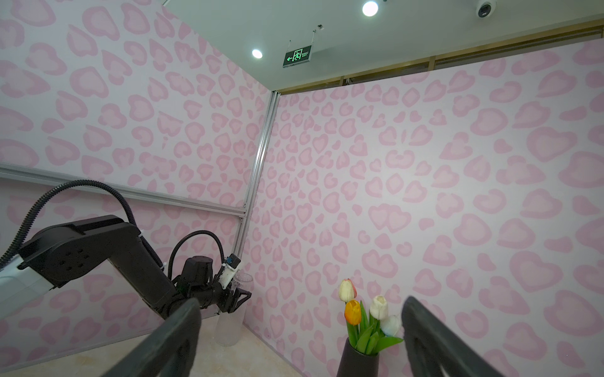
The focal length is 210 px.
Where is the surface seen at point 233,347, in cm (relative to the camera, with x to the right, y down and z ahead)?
(-21.5, 47.8, 68.2)

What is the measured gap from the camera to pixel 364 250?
0.647 m

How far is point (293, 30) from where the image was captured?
1.983m

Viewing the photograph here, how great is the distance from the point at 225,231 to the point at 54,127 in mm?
575

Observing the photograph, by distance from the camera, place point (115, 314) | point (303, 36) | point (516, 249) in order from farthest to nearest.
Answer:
point (303, 36) > point (115, 314) > point (516, 249)

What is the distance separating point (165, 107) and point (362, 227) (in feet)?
2.407

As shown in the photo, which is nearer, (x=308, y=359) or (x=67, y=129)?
(x=67, y=129)

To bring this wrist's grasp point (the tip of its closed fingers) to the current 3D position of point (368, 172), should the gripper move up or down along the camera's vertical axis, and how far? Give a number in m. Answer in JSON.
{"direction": "up", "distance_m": 0.102}

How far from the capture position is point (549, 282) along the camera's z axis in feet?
1.378

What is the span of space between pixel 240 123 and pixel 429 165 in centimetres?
72.5

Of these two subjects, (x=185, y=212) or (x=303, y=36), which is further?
(x=303, y=36)

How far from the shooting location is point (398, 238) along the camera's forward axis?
60.1cm

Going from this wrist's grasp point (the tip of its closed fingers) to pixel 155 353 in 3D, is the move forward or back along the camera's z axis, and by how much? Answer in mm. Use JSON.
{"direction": "back", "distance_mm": 29}

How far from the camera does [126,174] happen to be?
63.3cm

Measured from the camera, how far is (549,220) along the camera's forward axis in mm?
439

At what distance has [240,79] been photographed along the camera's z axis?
887 millimetres

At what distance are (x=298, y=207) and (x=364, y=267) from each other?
31.7cm

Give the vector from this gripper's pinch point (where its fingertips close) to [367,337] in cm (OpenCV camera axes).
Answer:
(13.8, 23.3, 33.7)

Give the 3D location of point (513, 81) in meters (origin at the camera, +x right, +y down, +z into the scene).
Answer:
(0.529, -0.252, 0.523)

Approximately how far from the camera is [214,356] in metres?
0.627

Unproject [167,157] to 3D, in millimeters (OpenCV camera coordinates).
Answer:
(-448, -101, 712)

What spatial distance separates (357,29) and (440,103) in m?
1.333

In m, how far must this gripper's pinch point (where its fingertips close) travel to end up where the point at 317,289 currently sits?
0.669

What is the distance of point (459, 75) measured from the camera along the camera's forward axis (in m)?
0.599

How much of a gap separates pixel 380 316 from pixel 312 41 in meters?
2.145

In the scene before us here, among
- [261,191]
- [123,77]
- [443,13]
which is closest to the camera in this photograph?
[123,77]

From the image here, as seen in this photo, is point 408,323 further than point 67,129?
No
